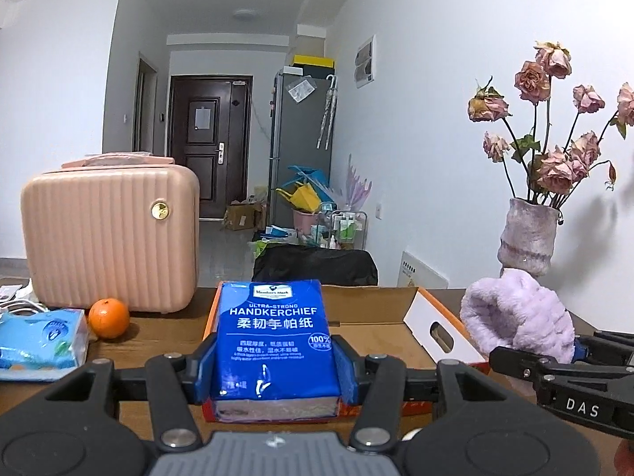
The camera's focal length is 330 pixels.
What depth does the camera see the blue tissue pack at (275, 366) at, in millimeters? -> The range from the camera to the blue tissue pack at (275, 366) is 126 mm.
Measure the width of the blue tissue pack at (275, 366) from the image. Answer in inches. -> The blue tissue pack at (275, 366) is roughly 1.9 in across.
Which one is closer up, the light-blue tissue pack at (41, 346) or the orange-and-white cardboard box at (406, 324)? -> Comparing the light-blue tissue pack at (41, 346) and the orange-and-white cardboard box at (406, 324), the smaller distance from the camera belongs to the light-blue tissue pack.
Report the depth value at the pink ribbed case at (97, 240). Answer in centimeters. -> From the lens, the pink ribbed case at (97, 240) is about 45.4 cm away.
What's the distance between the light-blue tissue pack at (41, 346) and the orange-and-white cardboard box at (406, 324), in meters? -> The light-blue tissue pack at (41, 346) and the orange-and-white cardboard box at (406, 324) sit about 0.549 m from each other.
